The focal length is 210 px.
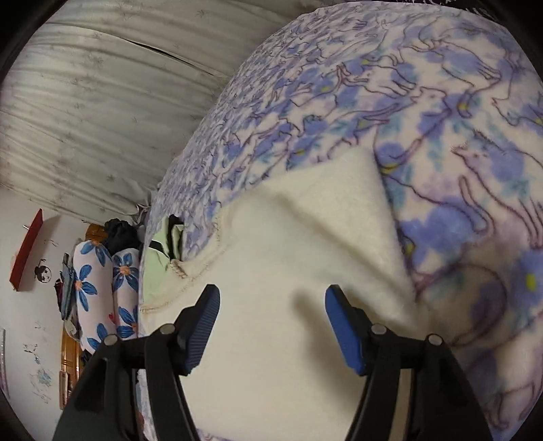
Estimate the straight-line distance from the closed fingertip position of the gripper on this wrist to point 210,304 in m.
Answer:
0.04

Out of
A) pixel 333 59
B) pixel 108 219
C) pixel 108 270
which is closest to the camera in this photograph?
pixel 333 59

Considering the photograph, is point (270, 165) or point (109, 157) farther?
point (109, 157)

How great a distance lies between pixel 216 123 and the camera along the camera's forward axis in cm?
64.3

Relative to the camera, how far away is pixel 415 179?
0.14 meters

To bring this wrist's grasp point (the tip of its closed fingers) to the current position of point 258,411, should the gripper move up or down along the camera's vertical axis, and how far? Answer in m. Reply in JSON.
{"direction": "down", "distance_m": 0.154}

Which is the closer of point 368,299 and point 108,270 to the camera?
point 368,299

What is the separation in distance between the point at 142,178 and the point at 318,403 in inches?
62.55

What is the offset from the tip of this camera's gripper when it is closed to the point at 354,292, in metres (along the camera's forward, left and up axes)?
(0.009, -0.058, -0.006)

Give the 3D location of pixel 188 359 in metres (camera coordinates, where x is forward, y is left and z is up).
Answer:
(0.064, 0.032, -0.048)

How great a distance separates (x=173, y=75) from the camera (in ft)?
2.61

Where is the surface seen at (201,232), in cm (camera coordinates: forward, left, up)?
(43.4, 15.4, 0.3)

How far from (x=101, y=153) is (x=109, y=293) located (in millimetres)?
930

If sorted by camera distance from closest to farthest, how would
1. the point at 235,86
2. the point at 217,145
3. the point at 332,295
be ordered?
the point at 332,295
the point at 217,145
the point at 235,86

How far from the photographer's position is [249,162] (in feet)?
1.17

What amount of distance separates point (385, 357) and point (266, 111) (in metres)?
0.44

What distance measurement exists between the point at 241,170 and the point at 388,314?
1.109 feet

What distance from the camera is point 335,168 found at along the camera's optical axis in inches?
7.17

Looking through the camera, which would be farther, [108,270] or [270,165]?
[108,270]

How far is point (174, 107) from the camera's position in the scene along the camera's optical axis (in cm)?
96.0

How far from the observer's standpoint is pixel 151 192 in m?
1.34

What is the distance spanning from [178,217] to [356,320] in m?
0.62

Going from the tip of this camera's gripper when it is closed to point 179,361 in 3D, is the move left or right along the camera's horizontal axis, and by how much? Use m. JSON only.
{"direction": "left", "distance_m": 0.036}

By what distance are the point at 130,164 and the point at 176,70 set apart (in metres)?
0.71

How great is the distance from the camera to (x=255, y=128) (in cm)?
38.9

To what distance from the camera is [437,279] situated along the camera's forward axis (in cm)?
10.7

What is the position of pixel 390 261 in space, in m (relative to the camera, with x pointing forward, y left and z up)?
(0.127, -0.082, -0.020)
